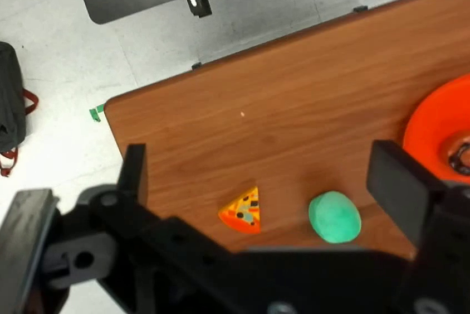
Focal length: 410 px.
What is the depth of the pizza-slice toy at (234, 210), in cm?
59.0
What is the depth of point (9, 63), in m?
1.395
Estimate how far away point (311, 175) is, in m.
0.583
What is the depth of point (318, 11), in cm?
127.7
